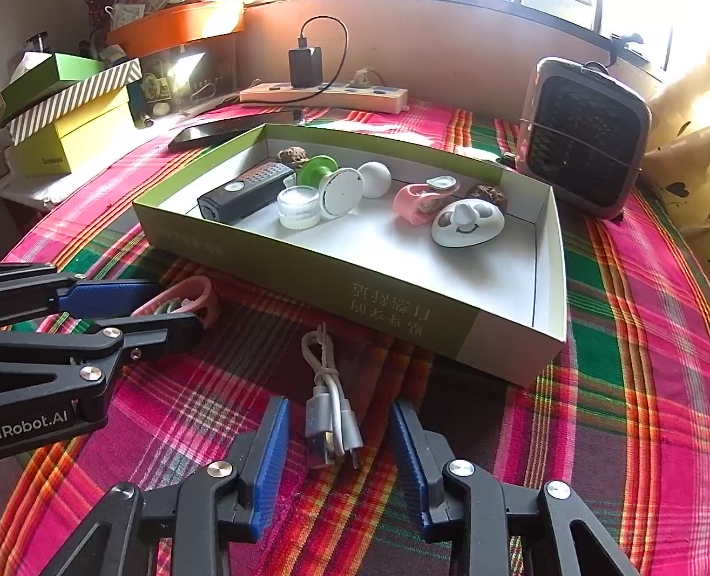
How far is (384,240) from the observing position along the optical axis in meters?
0.199

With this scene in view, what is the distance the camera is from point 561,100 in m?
0.206

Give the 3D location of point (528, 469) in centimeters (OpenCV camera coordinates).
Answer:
(7.2, 7.1, 10.7)

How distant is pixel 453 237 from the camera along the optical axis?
0.186 meters

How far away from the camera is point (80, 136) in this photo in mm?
333

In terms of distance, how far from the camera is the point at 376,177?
21.9 cm

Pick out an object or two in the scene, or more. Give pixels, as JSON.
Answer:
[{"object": "bundled white cable", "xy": [331, 419]}]

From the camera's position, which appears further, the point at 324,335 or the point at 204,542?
the point at 324,335

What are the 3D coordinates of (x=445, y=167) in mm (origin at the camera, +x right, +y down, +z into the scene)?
(66, -89, 228)

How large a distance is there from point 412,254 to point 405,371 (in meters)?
0.077

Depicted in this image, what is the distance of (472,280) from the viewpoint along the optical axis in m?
0.177

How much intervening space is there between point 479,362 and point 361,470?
6.7 centimetres

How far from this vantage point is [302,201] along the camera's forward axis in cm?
19.5

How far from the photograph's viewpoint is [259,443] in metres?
0.083

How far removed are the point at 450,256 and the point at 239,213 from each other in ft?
0.438

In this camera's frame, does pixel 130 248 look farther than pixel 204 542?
Yes

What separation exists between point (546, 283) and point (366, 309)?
0.101 m

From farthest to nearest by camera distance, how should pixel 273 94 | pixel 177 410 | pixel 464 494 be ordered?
pixel 273 94 > pixel 177 410 > pixel 464 494
